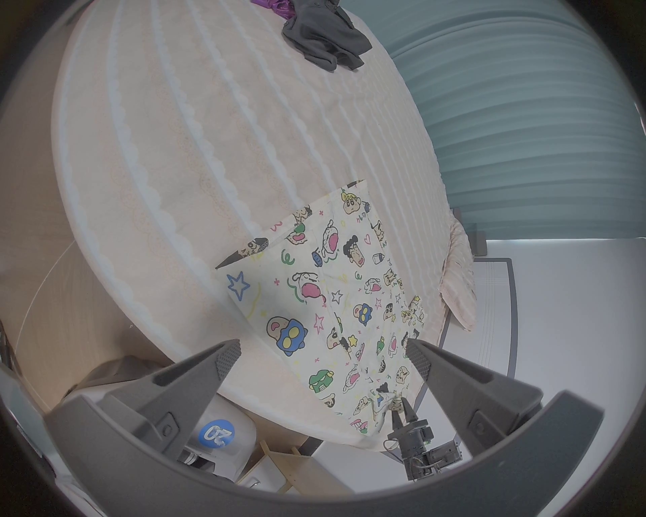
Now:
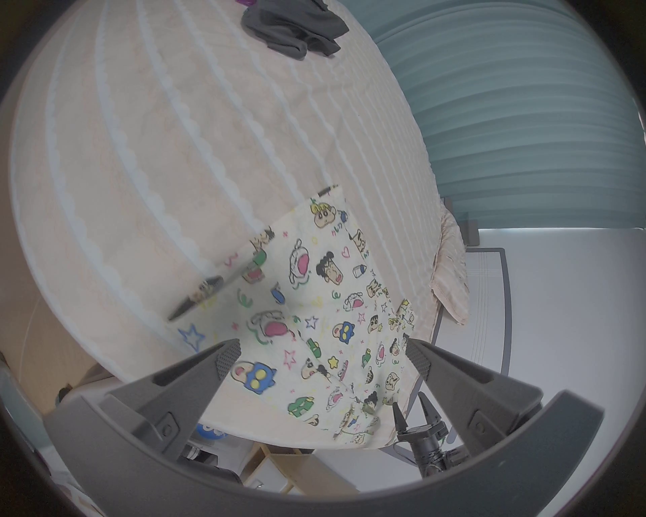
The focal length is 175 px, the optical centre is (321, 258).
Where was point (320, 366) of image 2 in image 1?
[343, 338]
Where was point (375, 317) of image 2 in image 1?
[390, 305]
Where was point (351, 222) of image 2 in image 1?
[372, 213]
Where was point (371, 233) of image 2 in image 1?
[388, 228]
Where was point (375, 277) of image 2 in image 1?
[391, 266]
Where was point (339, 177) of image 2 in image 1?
[364, 174]
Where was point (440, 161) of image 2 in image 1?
[450, 172]
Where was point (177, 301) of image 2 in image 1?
[226, 254]
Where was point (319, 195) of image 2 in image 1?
[348, 186]
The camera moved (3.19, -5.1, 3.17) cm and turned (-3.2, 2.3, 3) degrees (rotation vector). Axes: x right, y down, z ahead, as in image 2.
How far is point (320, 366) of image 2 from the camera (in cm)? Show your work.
Match in image 1: (343, 338)
Lens distortion: too large to triangulate
Depth: about 23.9 cm
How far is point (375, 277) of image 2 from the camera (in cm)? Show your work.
Match in image 1: (391, 266)
Lens distortion: small
Corrected for the turn = (391, 266) rotated by (3.2, -2.3, -3) degrees = (383, 253)
Shift in y = 253 - 277 = -24 px
Pixels from centre = 253 - 258 = -5 px
Depth = (focal length * move down - pixels from centre * move ahead) / shift = (175 * (-5.1) - (-5) * 3.17) / (-24) = (-892.5 - (-15.85)) / (-24) = -876.65 / (-24) = 36.5 cm
